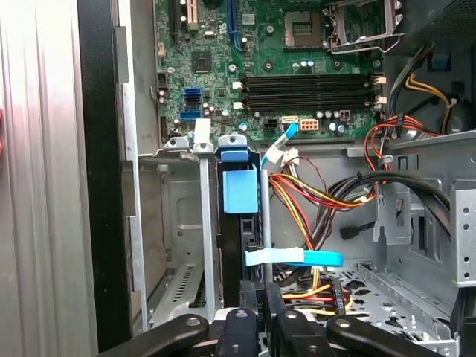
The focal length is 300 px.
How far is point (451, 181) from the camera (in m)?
0.224
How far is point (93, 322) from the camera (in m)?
0.341
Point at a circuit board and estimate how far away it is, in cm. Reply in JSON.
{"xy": [205, 56], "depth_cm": 31.2}
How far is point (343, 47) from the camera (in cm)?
30.9
